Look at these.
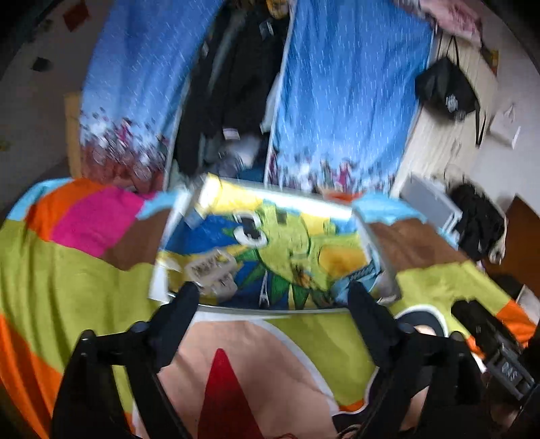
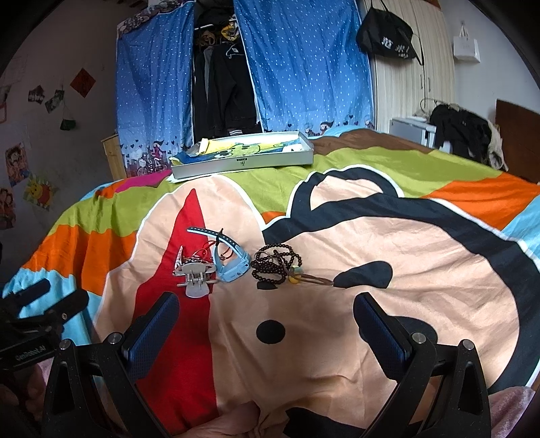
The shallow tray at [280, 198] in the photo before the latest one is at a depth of 42.4 centimeters.
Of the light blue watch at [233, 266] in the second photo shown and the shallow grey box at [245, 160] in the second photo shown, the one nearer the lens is the light blue watch.
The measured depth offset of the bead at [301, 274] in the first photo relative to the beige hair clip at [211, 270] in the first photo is 6.7 centimeters.
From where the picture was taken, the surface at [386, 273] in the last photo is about 28.0 centimeters away.
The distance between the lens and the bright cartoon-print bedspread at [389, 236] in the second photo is 29.8 centimeters.
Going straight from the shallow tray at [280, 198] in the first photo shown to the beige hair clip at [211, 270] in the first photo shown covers 23.2 centimeters.
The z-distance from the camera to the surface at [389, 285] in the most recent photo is 27.0 centimeters.
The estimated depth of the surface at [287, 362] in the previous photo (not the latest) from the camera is 22.1 centimeters.
